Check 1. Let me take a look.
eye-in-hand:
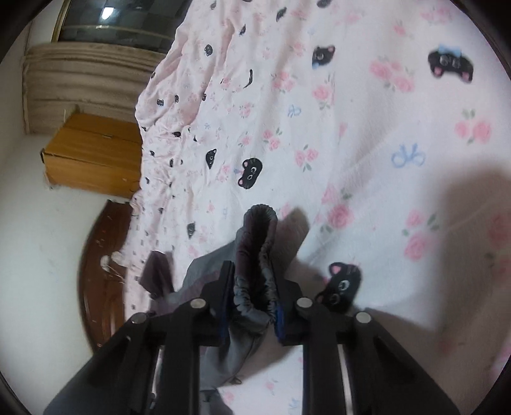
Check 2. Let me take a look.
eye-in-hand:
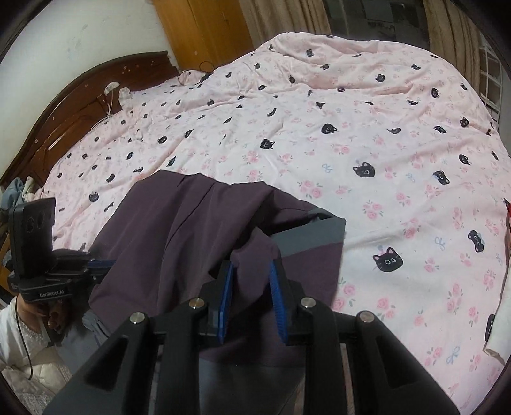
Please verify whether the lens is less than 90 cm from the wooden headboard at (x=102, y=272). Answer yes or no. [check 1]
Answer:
No.
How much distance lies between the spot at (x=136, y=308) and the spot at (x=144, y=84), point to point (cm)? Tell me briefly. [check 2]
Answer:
Around 170 cm.
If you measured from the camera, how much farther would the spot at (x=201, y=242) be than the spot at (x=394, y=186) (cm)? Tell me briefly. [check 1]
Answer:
Approximately 19 cm.
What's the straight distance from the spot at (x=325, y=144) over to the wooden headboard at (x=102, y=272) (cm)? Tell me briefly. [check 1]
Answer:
Somewhere around 175 cm.
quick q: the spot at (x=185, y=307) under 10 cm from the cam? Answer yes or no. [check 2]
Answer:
Yes.
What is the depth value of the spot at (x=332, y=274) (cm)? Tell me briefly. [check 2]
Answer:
The camera is 15 cm from the spot at (x=332, y=274).
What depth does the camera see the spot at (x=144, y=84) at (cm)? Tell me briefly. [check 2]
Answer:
That's 116 cm.
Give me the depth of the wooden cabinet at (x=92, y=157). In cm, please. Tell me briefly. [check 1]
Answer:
It's 124 cm away.
